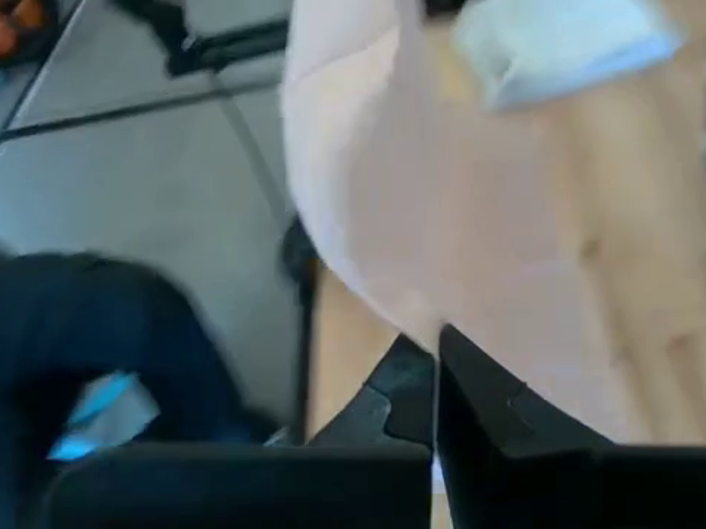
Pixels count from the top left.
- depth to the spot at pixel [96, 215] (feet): 6.2
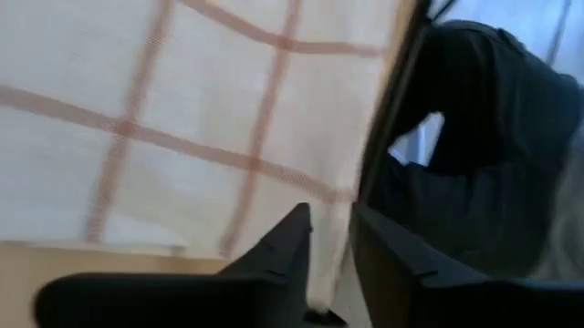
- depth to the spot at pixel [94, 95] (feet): 0.4
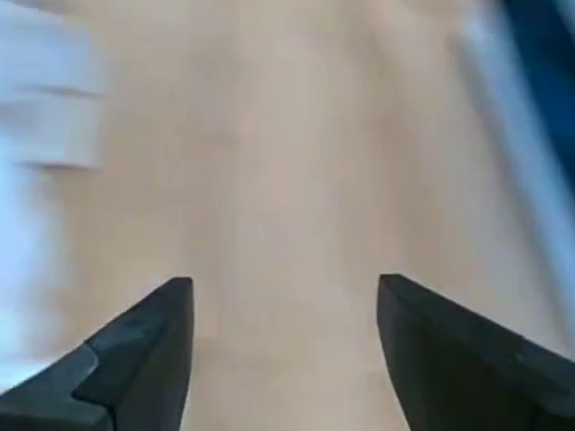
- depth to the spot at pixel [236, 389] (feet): 0.7
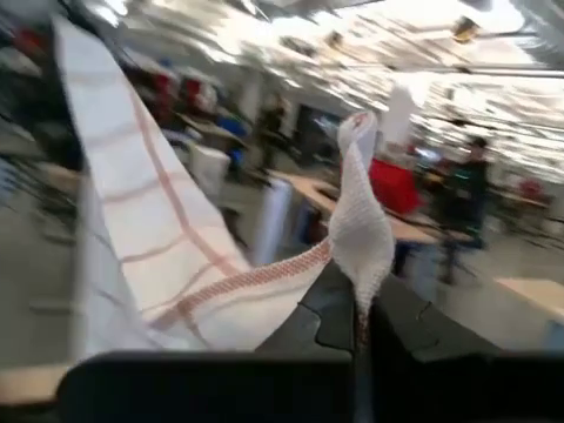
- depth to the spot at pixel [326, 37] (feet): 16.6
